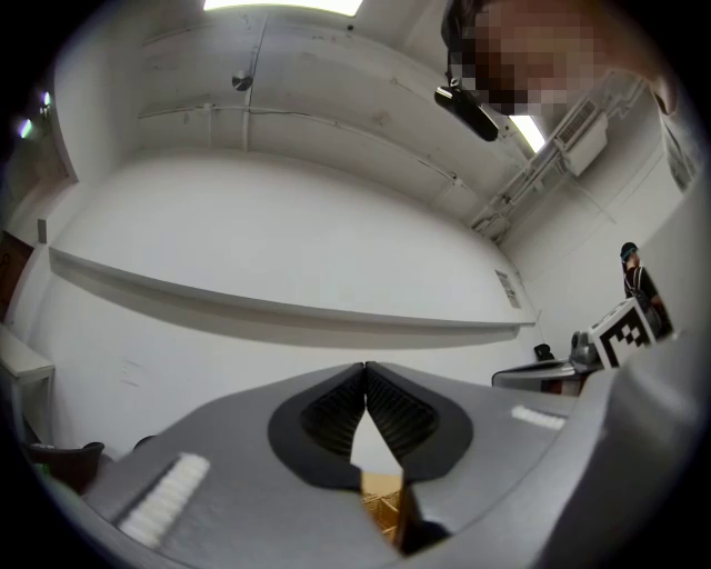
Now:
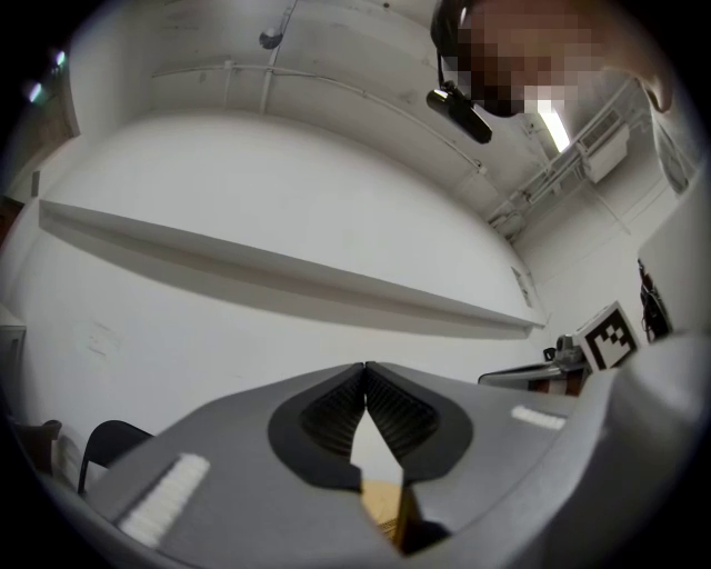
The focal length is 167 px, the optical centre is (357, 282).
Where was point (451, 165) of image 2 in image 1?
[428, 180]
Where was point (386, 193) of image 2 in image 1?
[362, 226]
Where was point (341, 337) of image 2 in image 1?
[329, 360]
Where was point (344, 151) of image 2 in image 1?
[323, 187]
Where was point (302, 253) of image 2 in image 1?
[291, 301]
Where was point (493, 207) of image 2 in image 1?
[475, 212]
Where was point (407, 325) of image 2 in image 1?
[387, 344]
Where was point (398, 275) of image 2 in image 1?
[371, 306]
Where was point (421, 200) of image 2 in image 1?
[398, 224]
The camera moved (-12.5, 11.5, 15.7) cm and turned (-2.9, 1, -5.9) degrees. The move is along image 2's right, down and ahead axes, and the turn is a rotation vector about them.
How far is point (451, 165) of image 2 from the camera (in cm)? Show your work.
Match in image 1: (428, 180)
Lens distortion: too large to triangulate
Depth by eye ≈ 148.4 cm
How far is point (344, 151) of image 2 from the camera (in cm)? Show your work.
Match in image 1: (323, 187)
Lens distortion: too large to triangulate
Depth by eye ≈ 112.5 cm
